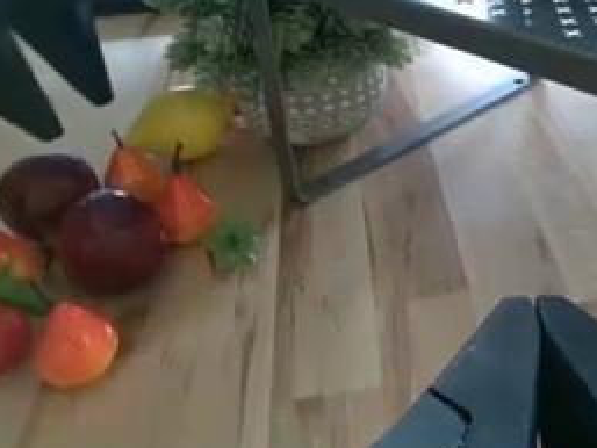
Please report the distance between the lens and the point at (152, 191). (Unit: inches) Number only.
16.5
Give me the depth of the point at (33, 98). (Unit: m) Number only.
0.377
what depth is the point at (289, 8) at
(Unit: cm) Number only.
38.0
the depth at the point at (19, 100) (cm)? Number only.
37.6
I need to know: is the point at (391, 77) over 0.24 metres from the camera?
yes
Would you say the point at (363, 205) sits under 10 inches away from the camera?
no
